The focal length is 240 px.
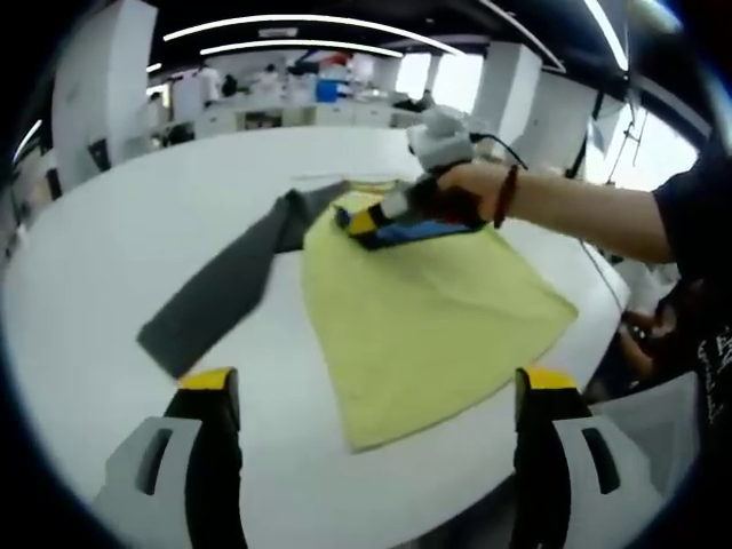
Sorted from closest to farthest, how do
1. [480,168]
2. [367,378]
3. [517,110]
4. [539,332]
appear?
[367,378] → [480,168] → [539,332] → [517,110]

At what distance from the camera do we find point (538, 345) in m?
0.237

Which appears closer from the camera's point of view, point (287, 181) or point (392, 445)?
point (392, 445)

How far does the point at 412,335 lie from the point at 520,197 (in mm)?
179

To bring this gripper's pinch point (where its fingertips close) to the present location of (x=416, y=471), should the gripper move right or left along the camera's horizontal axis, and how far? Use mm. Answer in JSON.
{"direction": "right", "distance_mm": 34}

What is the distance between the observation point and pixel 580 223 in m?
0.184

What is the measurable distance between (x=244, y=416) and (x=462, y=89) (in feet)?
19.000

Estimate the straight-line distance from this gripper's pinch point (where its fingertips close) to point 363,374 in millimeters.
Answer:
81

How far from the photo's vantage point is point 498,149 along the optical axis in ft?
10.426

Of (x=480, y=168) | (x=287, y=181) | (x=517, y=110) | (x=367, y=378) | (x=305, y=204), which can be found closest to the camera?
(x=367, y=378)

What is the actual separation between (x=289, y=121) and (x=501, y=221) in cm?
450.5

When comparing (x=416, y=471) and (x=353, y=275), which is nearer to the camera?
(x=416, y=471)

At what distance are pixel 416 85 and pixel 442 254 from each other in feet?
20.714

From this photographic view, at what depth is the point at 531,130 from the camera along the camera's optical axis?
3383mm

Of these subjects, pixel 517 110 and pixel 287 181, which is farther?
pixel 517 110

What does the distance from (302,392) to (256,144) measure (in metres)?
0.764

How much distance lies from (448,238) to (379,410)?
0.276 metres

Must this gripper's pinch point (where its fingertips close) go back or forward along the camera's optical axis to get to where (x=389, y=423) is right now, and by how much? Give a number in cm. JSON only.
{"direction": "forward", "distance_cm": 4.1}

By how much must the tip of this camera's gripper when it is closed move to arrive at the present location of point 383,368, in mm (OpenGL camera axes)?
(10, -36, -77)

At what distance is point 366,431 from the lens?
0.519 feet

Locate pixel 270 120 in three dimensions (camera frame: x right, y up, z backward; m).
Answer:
(-1.827, 2.615, -3.383)

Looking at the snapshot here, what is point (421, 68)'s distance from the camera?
171.06 inches

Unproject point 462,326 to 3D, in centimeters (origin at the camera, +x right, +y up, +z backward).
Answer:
(9.4, -6.0, -24.6)

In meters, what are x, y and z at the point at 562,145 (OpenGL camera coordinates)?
(3.364, 2.242, -2.973)

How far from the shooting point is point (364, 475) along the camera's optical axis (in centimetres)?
13.1

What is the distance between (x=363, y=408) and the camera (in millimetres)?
172

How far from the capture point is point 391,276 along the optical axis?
11.25 inches
